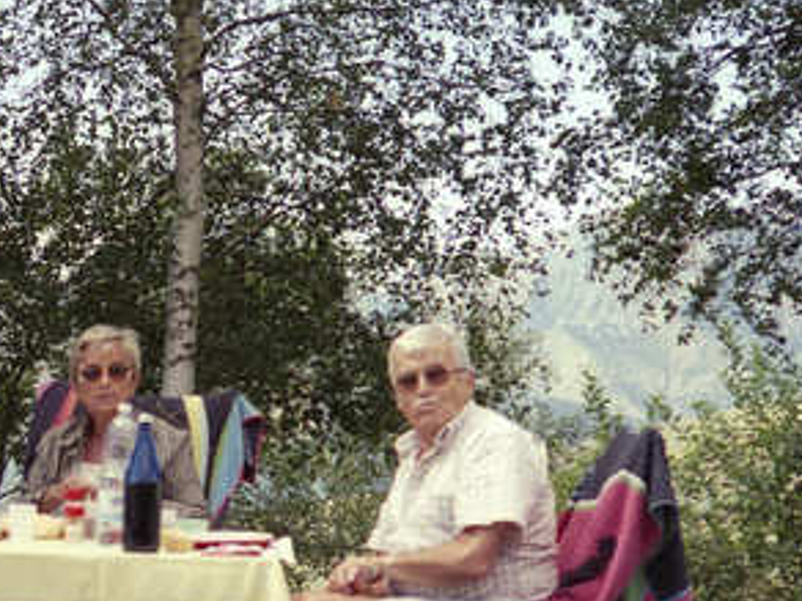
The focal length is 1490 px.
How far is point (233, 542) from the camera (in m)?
4.21
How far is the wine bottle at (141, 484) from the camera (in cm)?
390.0
